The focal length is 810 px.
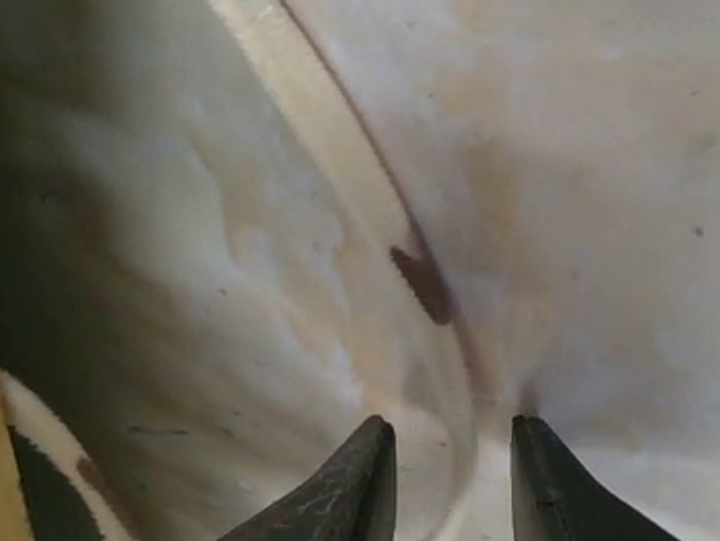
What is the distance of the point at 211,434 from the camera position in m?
0.21

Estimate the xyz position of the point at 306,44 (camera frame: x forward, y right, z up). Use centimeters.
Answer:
(13.5, -0.8, 3.6)

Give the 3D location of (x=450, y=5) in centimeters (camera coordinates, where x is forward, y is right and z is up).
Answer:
(11.7, 1.3, 3.8)

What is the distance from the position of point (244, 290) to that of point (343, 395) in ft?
0.10

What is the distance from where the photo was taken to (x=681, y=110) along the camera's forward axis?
0.10m

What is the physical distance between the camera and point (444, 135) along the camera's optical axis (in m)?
0.13

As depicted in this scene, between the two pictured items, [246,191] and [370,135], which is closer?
[370,135]

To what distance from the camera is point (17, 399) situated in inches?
5.64

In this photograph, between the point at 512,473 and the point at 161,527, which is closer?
the point at 512,473

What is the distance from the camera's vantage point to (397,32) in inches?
4.90

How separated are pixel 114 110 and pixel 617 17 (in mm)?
104

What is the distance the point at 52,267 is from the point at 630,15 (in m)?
0.15

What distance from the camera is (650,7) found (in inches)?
3.99

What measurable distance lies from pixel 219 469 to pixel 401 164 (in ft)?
0.37

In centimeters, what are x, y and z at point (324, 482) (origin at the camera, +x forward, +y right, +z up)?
(10.7, -0.4, -2.8)

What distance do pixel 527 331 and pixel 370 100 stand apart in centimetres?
4.6

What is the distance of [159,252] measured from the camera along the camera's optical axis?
183 mm

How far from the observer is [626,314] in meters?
0.12

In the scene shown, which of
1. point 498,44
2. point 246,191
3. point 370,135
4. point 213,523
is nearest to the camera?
point 498,44

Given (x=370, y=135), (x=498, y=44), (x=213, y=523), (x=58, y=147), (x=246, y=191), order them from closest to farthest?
(x=498, y=44) → (x=370, y=135) → (x=246, y=191) → (x=58, y=147) → (x=213, y=523)

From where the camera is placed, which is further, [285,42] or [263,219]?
[263,219]

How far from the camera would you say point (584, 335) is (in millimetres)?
131
